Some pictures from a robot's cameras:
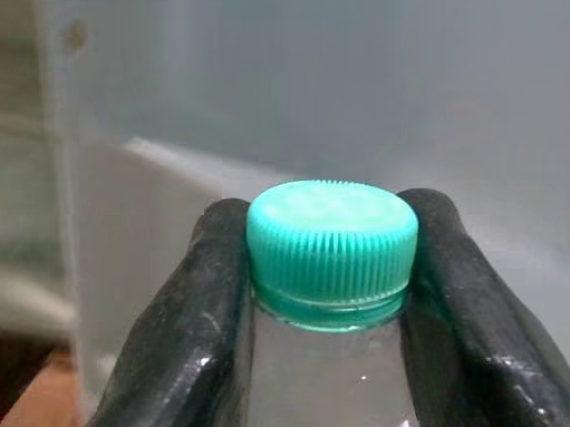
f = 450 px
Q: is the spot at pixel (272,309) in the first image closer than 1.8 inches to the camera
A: no
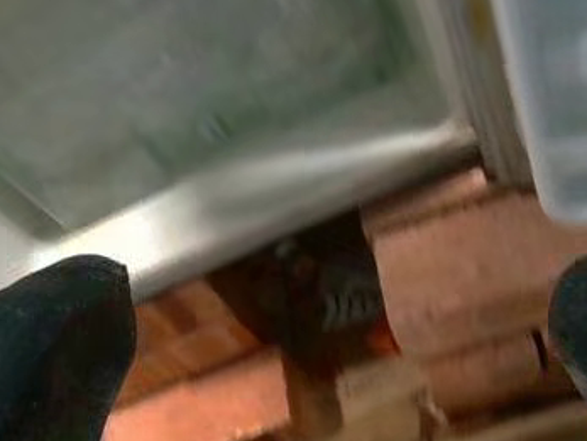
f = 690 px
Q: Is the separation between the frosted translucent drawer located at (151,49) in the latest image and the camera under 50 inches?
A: yes
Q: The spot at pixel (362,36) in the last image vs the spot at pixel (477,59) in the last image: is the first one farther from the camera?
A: yes
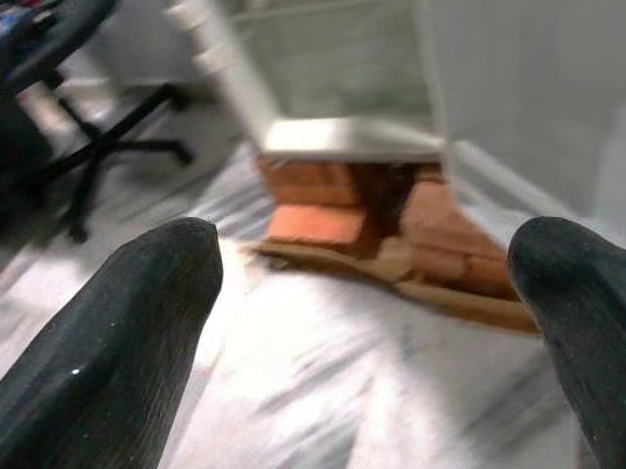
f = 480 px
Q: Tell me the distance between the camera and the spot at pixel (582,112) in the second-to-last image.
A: 13.5 inches
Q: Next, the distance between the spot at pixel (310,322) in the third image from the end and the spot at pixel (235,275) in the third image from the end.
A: 0.6 inches
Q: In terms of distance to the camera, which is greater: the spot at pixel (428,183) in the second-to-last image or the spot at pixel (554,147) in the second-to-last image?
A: the spot at pixel (428,183) in the second-to-last image
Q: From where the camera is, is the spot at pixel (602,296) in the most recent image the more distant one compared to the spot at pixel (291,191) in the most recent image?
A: no
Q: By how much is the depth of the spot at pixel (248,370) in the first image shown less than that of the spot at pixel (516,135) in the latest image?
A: 16.6 inches
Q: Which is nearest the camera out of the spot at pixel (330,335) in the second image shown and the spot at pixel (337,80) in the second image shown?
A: the spot at pixel (337,80) in the second image shown
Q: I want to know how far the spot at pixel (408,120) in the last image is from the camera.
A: 33.2 inches
